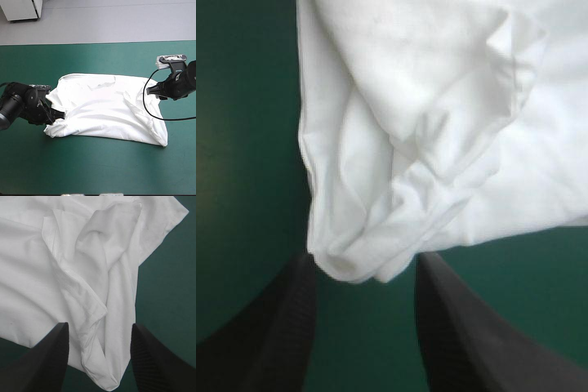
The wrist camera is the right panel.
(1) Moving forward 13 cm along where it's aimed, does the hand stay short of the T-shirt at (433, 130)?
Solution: no
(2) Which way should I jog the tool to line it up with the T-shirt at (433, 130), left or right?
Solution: Right, judging by the image.
